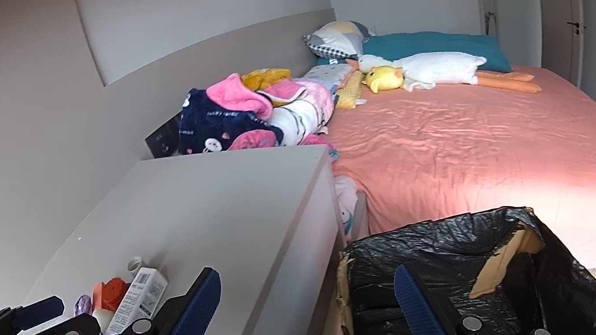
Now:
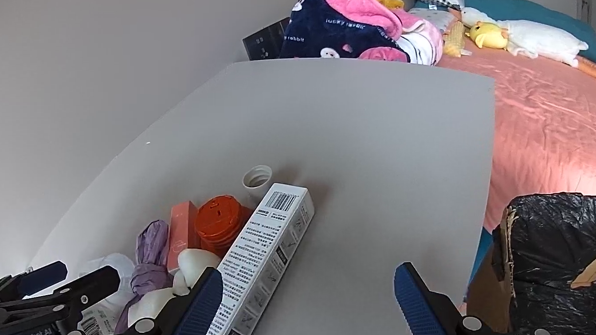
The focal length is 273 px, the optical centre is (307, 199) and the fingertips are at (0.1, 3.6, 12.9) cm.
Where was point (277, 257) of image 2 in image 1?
[141, 310]
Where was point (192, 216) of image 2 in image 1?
[102, 291]
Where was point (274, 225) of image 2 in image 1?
[138, 292]
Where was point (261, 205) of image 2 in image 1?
[133, 281]
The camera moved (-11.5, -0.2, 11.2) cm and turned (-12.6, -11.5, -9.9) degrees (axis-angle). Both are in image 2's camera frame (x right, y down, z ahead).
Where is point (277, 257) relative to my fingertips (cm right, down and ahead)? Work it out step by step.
In image 1: (141, 310)
Lens distortion: too large to triangulate
Depth: about 16.2 cm
Right of the camera = (x - centre x) * depth / focal length = (277 - 307) * 16.2 / 273 = -1.8 cm
Down from the camera = (y - centre y) * depth / focal length = (257 - 199) * 16.2 / 273 = 3.4 cm
Offset = (right, down, depth) - fingertips = (-1.8, 3.4, 16.2) - (0.1, 3.6, 12.9) = (-1.9, -0.2, 3.3) cm
Between the fingers? no
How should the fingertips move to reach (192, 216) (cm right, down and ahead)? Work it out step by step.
In image 1: (102, 291)
Lens distortion: too large to triangulate
Depth: about 21.0 cm
Right of the camera: about -9.5 cm
Down from the camera: about 1.4 cm
Offset = (right, down, depth) - fingertips = (-9.5, 1.4, 21.0) - (0.1, 3.6, 12.9) = (-9.6, -2.2, 8.1) cm
Between the fingers? no
